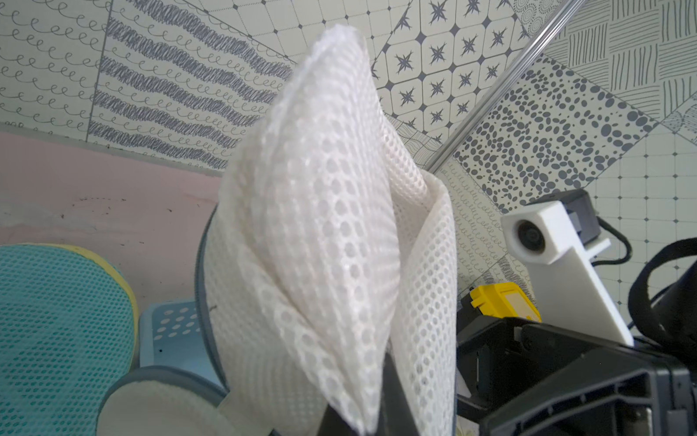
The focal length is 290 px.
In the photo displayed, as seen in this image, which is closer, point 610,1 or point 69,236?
point 69,236

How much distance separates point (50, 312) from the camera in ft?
0.836

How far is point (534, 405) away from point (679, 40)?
810 millimetres

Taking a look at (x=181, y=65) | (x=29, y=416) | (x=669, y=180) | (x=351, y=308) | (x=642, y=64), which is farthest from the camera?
(x=642, y=64)

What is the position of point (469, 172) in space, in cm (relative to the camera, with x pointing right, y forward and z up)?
(36.4, 85.6, 12.7)

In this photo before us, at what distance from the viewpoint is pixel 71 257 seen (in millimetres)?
280

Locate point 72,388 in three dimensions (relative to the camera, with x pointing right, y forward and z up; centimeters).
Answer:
(-20.8, 24.2, -12.0)

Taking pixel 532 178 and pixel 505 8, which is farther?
pixel 532 178

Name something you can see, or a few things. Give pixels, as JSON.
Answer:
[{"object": "teal mesh bag", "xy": [34, 334]}]

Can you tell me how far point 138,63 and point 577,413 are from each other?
2.061 feet

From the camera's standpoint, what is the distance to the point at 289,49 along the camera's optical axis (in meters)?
0.535

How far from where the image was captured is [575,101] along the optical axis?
0.658m

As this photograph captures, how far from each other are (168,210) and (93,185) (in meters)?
0.102

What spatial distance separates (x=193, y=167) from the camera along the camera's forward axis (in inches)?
24.63

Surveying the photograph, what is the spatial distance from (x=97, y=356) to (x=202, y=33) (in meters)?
0.437

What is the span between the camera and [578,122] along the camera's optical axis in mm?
651

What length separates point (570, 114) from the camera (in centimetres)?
66.4

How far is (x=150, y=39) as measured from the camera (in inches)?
17.87
